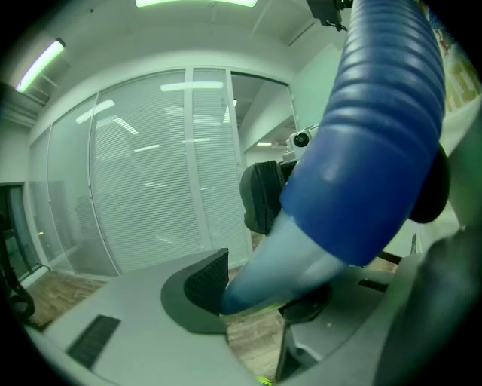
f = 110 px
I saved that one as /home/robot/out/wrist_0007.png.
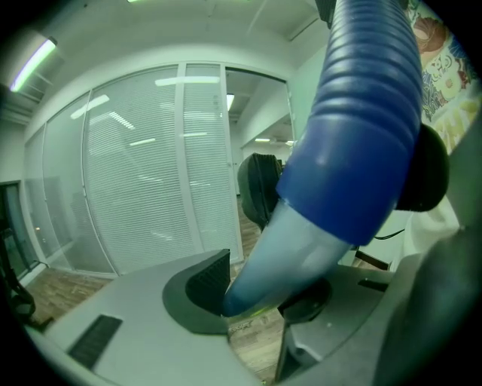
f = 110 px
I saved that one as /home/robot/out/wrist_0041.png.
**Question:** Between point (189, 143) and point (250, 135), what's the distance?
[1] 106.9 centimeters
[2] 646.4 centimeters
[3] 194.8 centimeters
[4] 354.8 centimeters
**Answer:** [4] 354.8 centimeters

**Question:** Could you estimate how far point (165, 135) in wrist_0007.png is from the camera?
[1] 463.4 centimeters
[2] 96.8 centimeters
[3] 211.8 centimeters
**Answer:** [2] 96.8 centimeters

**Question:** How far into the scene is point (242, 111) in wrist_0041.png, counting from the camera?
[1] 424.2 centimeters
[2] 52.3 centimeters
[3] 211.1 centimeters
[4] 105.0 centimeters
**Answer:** [1] 424.2 centimeters

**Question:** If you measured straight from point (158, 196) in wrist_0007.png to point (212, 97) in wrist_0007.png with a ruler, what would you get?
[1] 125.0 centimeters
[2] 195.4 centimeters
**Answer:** [1] 125.0 centimeters

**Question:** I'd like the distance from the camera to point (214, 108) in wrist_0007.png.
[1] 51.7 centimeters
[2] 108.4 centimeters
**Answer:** [2] 108.4 centimeters

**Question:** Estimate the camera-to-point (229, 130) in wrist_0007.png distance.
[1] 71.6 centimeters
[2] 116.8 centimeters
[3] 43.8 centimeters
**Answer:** [2] 116.8 centimeters

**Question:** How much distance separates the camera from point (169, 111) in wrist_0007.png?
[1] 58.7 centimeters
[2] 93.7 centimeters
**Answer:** [2] 93.7 centimeters

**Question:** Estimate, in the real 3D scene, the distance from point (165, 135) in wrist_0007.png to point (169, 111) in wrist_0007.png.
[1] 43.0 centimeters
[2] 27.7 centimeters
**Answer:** [2] 27.7 centimeters

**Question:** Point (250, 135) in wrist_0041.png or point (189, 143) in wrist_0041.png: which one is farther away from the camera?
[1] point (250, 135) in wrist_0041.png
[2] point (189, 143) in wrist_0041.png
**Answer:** [1] point (250, 135) in wrist_0041.png

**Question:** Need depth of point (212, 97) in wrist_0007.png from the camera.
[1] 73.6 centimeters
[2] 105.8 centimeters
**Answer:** [2] 105.8 centimeters

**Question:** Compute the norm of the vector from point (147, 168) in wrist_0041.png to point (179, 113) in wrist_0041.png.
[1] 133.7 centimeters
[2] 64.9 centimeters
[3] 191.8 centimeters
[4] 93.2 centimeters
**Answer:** [2] 64.9 centimeters

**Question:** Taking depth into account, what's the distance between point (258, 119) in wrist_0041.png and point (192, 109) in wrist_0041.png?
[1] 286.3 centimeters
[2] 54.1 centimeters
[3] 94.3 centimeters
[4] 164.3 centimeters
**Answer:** [1] 286.3 centimeters

